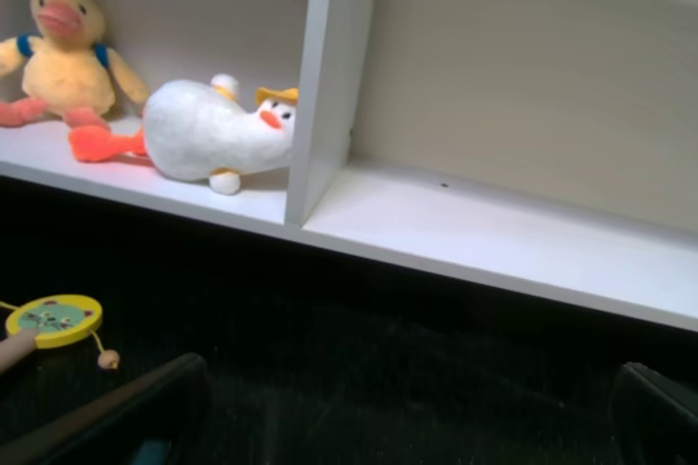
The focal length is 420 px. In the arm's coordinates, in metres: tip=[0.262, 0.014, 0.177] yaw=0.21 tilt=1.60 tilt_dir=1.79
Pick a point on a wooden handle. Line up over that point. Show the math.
Wooden handle: pixel (18, 346)
Going straight down, the gripper lands: below the picture
Error right in the picture: about -0.219 m
Error up in the picture: about 0.119 m
Picture right, in the arm's axes = (cos(yaw), sin(yaw)) = (cos(0.21), sin(0.21)) = (0.978, 0.208)
Picture up, in the arm's axes = (-sin(yaw), cos(yaw)) = (-0.208, 0.978)
Move = error right * picture right + error up * picture up = -0.219 * (0.978, 0.208) + 0.119 * (-0.208, 0.978) = (-0.239, 0.071) m
Target = tip + move = (0.262, 0.014) + (-0.239, 0.071) = (0.023, 0.085) m
Distance to move = sqrt((-0.239)^2 + 0.071^2) = 0.249 m
Lined up before the move (within 0.02 m)? 0.249 >= 0.02, so no
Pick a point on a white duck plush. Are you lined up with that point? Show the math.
White duck plush: pixel (208, 141)
Going straight down, the gripper lands: below the picture
Error right in the picture: about -0.150 m
Error up in the picture: about 0.230 m
Picture right, in the arm's axes = (cos(yaw), sin(yaw)) = (cos(0.21), sin(0.21)) = (0.978, 0.208)
Picture up, in the arm's axes = (-sin(yaw), cos(yaw)) = (-0.208, 0.978)
Move = error right * picture right + error up * picture up = -0.150 * (0.978, 0.208) + 0.230 * (-0.208, 0.978) = (-0.195, 0.194) m
Target = tip + move = (0.262, 0.014) + (-0.195, 0.194) = (0.067, 0.208) m
Distance to move = sqrt((-0.195)^2 + 0.194^2) = 0.275 m
Lined up (within 0.02 m)? 0.275 >= 0.02, so no
